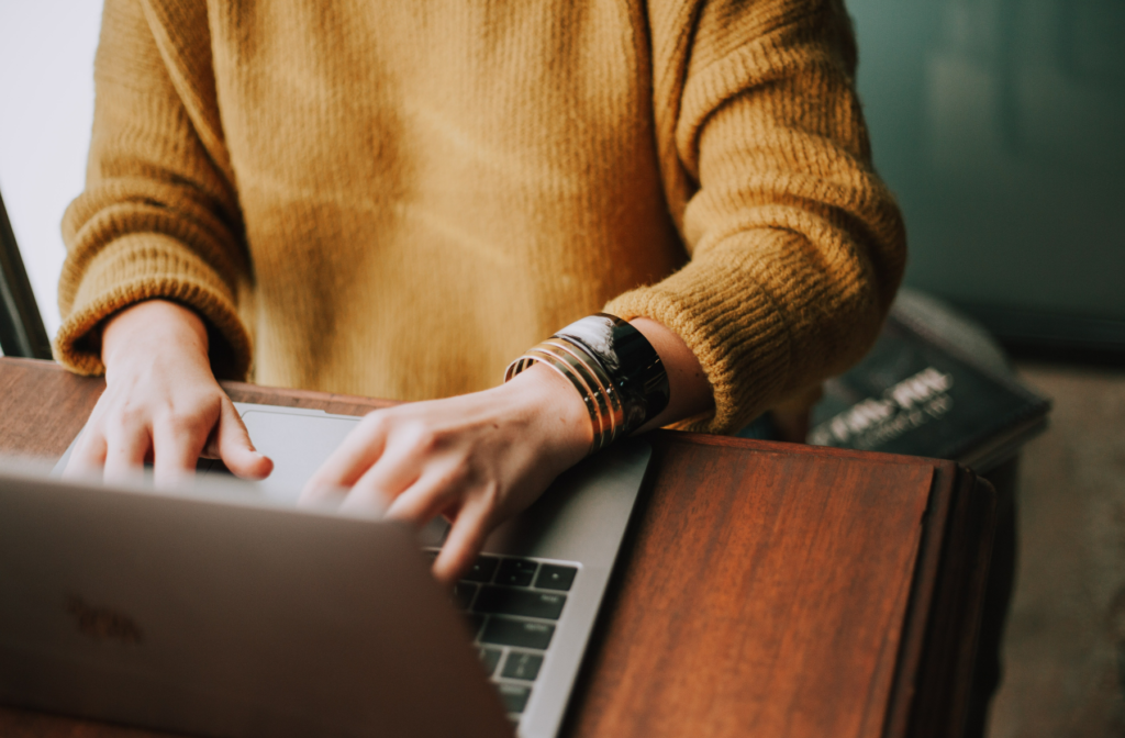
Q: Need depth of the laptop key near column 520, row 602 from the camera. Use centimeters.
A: Depth: 45.1 centimeters.
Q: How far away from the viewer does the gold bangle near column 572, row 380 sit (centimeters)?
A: That's 52.0 centimeters.
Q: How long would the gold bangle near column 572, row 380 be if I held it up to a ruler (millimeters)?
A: I'd put the gold bangle near column 572, row 380 at 61 millimeters.
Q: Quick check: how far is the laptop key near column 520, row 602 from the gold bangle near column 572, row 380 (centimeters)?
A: Approximately 12.2 centimeters.
